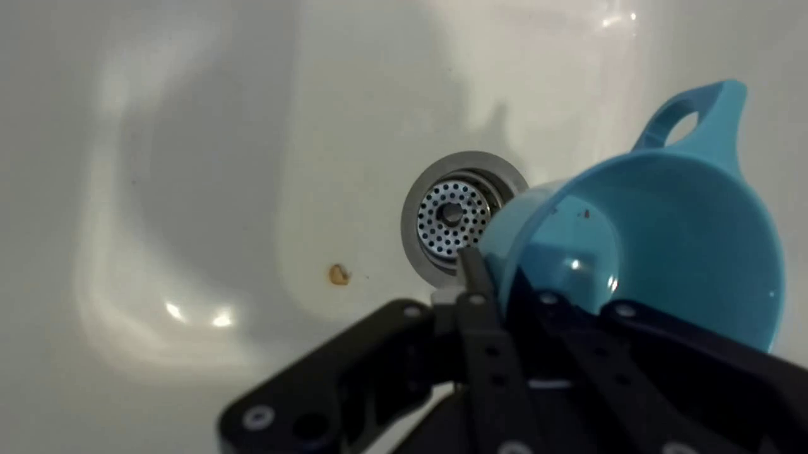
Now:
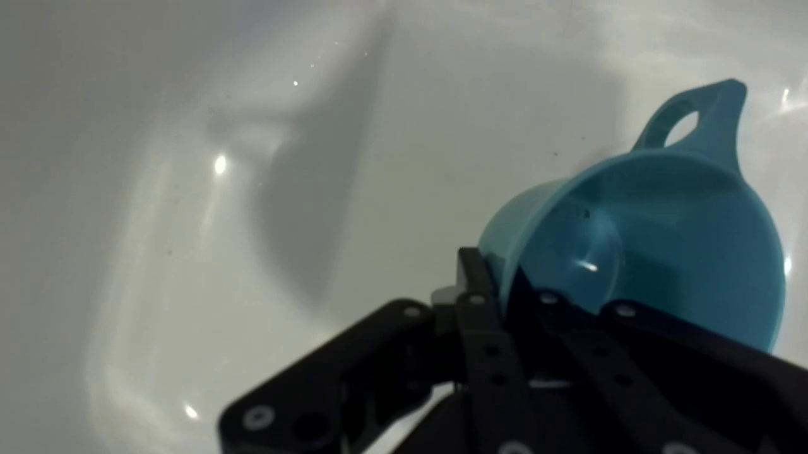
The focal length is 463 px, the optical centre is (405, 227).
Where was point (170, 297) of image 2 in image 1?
[143, 218]
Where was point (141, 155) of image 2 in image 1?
[98, 91]
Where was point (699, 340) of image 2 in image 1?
on the gripper
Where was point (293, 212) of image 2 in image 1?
[246, 131]
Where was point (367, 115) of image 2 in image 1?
[298, 43]
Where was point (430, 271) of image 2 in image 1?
[367, 172]
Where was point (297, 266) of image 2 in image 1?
[255, 179]
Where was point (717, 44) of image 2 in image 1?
out of view
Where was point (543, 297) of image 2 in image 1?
on the gripper
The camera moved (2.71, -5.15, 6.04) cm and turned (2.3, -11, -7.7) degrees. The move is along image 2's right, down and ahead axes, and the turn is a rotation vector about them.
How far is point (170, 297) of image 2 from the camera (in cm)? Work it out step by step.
In image 1: (143, 218)
Lens distortion: small
With the camera's turn undone = (143, 218) rotated by (-2.3, 11, 7.7) degrees = (252, 210)
Parallax in y = 210 − 297 = -87 px
Pixels from centre = 210 − 227 = -17 px
Depth = (focal length × move down − pixels from centre × move ahead) ÷ parallax = (463 × (-5.15) − (-17) × 6.04) ÷ (-87) = (-2384.45 − (-102.68)) ÷ (-87) = -2281.77 ÷ (-87) = 26.2 cm
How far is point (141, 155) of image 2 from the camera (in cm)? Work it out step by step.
In image 1: (98, 91)
Lens distortion: small
With the camera's turn undone = (98, 91) rotated by (-2.3, 11, 7.7) degrees = (232, 93)
Parallax in x = 232 − 141 = 91 px
Pixels from centre = 232 − 405 = -173 px
Depth = (focal length × move right − pixels from centre × move ahead) ÷ parallax = (463 × 2.71 − (-173) × 6.04) ÷ 91 = (1254.73 − (-1044.92)) ÷ 91 = 2299.65 ÷ 91 = 25.3 cm
